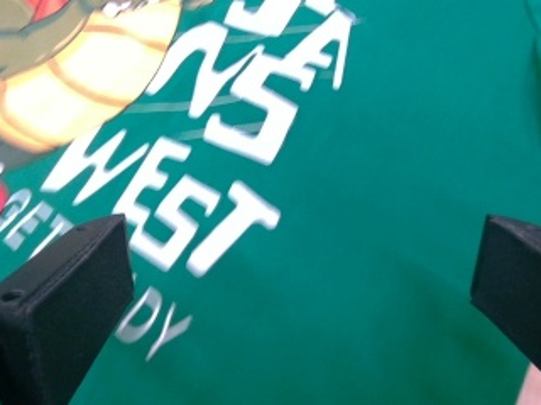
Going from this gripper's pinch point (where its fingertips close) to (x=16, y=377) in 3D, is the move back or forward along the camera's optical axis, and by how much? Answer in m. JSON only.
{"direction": "back", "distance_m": 0.057}

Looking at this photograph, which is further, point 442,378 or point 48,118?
point 48,118

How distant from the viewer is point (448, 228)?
0.123 metres

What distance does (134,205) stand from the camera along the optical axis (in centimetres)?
12.2

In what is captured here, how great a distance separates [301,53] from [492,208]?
0.309 feet

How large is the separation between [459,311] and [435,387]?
0.077ft

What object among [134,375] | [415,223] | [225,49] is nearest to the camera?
[134,375]

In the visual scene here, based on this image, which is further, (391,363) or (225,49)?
(225,49)

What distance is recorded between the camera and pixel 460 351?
0.351ft

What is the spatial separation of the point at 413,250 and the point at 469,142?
0.165ft

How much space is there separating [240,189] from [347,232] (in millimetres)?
38

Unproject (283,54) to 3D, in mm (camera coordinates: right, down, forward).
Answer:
(5, -61, 152)

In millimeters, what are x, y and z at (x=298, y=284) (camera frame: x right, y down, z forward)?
(9, 25, 114)

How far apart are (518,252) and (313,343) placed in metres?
0.059

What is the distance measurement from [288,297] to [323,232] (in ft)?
0.081

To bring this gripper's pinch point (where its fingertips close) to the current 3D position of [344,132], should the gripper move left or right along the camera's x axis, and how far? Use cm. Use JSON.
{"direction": "right", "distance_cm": 1.9}

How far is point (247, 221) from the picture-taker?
12.1cm

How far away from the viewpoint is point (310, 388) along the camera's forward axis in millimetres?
103

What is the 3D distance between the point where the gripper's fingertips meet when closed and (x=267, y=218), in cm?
1.3

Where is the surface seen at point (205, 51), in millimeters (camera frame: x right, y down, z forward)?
(-27, -63, 152)

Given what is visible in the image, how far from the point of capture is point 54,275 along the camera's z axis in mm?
61

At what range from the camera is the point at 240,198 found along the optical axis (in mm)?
124

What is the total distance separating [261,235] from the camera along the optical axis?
0.393 feet

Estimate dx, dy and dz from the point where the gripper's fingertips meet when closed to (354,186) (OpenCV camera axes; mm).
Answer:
(21, -12, 16)

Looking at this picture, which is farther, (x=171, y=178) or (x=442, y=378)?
(x=171, y=178)

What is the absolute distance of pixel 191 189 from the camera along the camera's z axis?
0.410ft

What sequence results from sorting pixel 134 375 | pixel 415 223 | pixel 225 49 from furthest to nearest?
pixel 225 49 > pixel 415 223 > pixel 134 375
